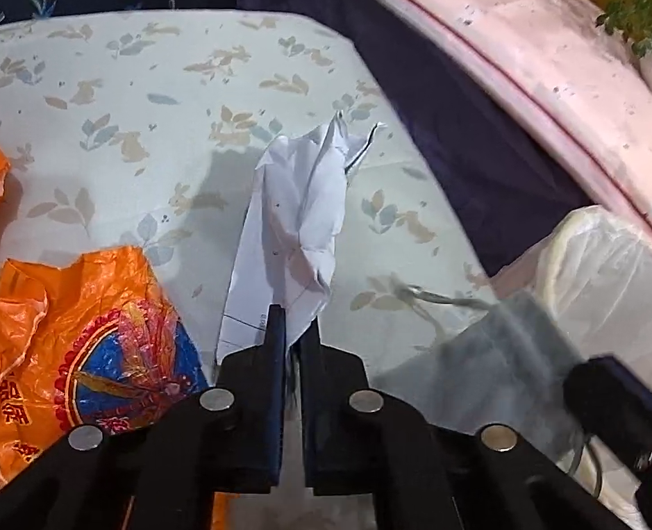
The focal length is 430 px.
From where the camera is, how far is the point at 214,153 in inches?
8.65

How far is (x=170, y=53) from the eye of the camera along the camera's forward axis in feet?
0.813

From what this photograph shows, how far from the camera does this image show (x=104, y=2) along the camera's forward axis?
0.442 meters

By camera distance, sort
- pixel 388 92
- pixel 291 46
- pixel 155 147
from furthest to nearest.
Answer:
1. pixel 388 92
2. pixel 291 46
3. pixel 155 147

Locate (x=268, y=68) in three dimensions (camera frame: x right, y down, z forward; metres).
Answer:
(-0.039, -0.135, 0.270)

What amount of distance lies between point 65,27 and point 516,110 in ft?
1.236

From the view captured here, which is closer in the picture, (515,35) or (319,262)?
(319,262)

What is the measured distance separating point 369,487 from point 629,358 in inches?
16.45

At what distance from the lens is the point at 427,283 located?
22.2cm

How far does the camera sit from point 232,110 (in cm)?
24.0

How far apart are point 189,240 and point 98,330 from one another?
0.062m

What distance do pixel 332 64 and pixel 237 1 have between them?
0.473 meters

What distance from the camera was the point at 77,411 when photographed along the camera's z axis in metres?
0.136

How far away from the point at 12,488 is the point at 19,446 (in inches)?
3.62

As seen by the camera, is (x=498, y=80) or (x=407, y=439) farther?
(x=498, y=80)

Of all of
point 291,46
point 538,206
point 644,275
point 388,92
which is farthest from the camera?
point 388,92

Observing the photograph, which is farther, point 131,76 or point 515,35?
point 515,35

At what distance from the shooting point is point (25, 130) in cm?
18.6

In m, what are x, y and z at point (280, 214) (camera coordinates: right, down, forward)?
(-0.014, -0.016, 0.133)

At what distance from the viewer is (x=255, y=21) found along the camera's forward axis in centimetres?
29.6

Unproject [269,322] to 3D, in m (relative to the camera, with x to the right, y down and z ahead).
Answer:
(-0.015, 0.016, 0.114)

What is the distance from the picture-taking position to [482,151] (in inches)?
20.96
